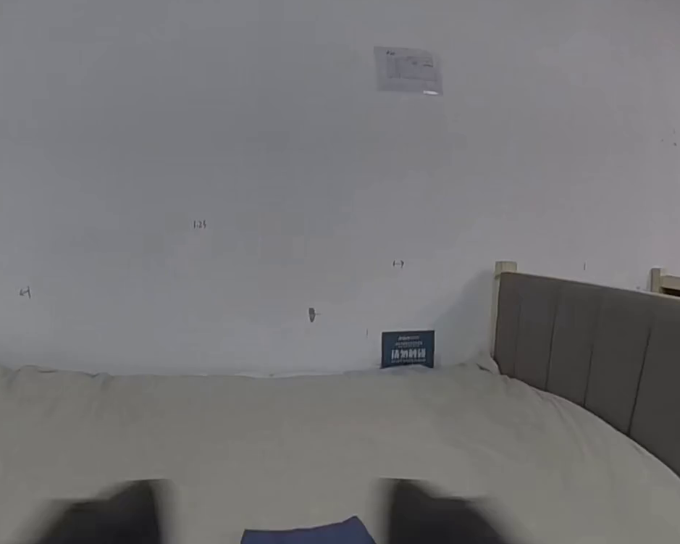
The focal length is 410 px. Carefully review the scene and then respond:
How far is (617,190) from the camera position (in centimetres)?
139.8

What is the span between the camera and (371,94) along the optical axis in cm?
124.7

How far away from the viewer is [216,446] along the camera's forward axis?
2.309 ft

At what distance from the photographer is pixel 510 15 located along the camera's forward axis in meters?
1.299

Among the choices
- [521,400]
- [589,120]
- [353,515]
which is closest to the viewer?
[353,515]

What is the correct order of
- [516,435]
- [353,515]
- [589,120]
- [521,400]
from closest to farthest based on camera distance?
[353,515]
[516,435]
[521,400]
[589,120]

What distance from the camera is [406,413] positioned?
88.3cm

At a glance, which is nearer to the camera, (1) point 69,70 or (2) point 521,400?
(2) point 521,400

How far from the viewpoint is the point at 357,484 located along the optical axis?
595 millimetres

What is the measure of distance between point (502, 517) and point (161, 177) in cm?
121.7

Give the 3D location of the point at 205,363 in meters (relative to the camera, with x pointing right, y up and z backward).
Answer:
(-0.417, -0.286, -1.211)

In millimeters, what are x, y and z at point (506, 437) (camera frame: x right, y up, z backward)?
(335, -314, -727)

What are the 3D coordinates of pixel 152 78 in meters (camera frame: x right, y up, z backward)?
(-0.579, 0.638, -1.142)

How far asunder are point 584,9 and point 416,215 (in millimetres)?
1248

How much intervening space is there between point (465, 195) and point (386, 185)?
0.268m

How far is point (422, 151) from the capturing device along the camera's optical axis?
4.198 feet

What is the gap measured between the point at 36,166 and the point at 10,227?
0.233 metres

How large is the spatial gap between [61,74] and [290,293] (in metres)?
1.097

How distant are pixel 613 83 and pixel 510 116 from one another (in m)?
0.597

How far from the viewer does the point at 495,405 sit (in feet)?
2.945

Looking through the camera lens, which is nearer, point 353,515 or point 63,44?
point 353,515

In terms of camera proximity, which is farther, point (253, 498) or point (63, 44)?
point (63, 44)

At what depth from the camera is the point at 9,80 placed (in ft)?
3.456
